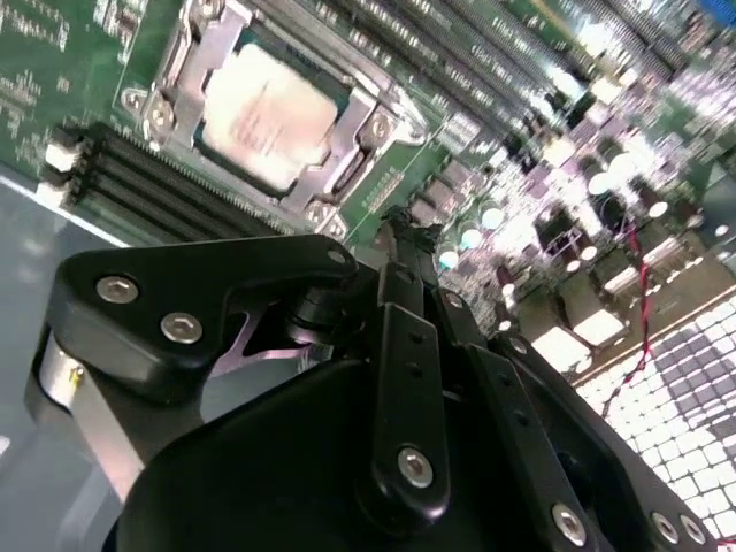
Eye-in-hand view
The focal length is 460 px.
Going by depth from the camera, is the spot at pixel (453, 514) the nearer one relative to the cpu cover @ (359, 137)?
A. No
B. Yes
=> B
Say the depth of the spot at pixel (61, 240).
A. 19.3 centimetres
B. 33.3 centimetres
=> A
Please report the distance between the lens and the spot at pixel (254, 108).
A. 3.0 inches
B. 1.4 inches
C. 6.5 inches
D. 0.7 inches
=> C
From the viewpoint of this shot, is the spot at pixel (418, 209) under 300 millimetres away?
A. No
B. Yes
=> B
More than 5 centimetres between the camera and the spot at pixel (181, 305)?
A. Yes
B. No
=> A
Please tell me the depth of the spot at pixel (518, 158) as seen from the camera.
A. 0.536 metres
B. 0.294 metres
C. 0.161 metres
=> C
